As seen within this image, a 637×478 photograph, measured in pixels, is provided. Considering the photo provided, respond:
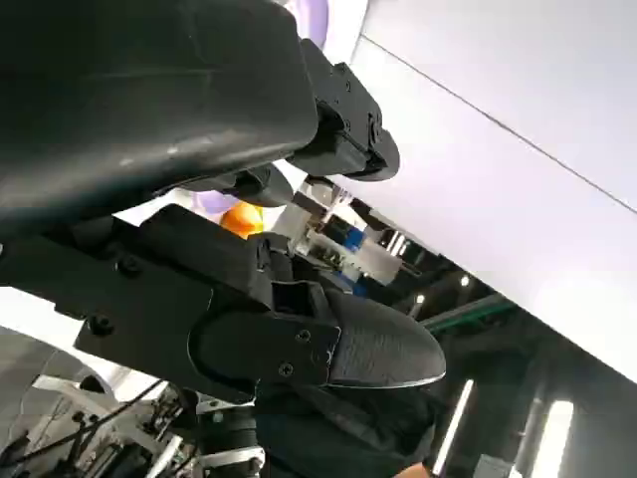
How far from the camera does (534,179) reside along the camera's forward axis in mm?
576

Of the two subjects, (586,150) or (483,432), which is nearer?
(586,150)

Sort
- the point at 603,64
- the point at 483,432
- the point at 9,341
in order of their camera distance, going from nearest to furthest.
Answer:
the point at 603,64 → the point at 9,341 → the point at 483,432

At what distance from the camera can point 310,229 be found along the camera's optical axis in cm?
422.7

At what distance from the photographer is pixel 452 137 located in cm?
59.7

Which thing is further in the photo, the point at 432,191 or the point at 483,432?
the point at 483,432

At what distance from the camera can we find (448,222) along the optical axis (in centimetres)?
72.8

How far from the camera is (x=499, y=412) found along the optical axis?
2.170 meters

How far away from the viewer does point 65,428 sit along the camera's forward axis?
56.76 inches

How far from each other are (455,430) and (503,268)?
1.954 m

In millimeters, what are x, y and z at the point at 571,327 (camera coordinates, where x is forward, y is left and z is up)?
(759, -484, -170)

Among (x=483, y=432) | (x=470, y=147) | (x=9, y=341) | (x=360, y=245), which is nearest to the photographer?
(x=470, y=147)

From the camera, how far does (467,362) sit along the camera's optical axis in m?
2.507

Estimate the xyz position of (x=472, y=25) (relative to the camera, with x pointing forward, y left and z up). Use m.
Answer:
(0.469, -0.179, 0.261)

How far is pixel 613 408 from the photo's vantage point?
154.9cm

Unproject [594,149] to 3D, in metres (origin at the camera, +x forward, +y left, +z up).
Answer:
(0.502, -0.350, 0.118)

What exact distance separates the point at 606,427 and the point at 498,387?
69.5 centimetres

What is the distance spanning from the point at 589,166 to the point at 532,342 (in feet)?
6.216

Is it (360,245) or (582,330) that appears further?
(360,245)

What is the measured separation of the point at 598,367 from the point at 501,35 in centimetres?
174.0

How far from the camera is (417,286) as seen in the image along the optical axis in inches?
150.49

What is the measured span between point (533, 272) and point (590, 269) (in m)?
0.091

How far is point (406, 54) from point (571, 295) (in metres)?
0.513
